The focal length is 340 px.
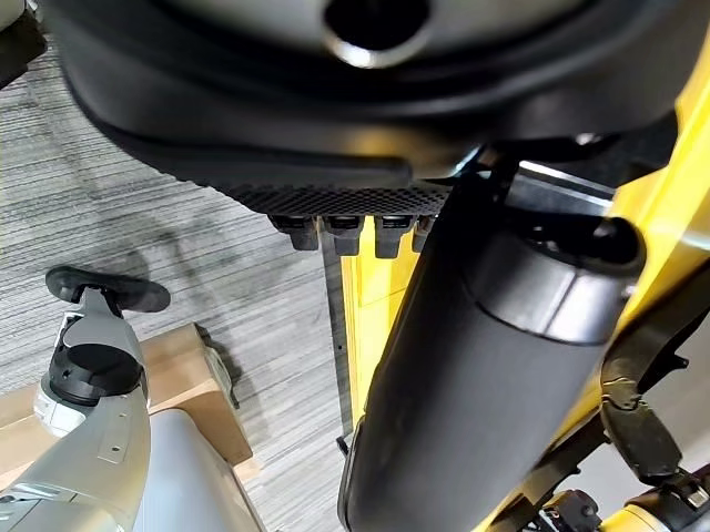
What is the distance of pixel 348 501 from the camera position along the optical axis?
89 mm

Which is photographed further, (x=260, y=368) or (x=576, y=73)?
(x=260, y=368)

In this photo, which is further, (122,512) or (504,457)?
(122,512)

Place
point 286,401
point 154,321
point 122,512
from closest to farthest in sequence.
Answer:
1. point 122,512
2. point 154,321
3. point 286,401

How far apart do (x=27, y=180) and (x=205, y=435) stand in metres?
0.510

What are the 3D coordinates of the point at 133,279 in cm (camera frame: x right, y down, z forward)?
(-43.4, 0.1, 61.6)

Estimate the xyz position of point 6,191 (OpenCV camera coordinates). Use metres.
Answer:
(-0.523, -0.126, 0.474)

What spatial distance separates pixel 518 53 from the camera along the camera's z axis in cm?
3.9

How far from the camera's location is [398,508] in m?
0.075

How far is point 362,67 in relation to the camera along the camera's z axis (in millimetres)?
41

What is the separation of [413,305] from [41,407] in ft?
1.510

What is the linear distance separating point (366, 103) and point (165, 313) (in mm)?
765

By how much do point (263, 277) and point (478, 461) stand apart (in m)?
0.743

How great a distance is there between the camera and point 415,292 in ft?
0.215

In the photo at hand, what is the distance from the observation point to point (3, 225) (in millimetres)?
491

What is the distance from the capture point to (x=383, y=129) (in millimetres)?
47

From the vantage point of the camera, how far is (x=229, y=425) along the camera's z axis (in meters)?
0.678

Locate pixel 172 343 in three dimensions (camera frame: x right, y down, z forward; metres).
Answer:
(-0.399, 0.128, 0.676)

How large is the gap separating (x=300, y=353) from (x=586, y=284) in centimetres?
93.6

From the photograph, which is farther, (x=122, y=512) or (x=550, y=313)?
(x=122, y=512)

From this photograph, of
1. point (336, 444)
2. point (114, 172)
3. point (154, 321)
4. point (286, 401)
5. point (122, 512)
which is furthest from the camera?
point (336, 444)

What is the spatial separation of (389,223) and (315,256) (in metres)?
0.666

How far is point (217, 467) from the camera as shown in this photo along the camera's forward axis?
566 millimetres
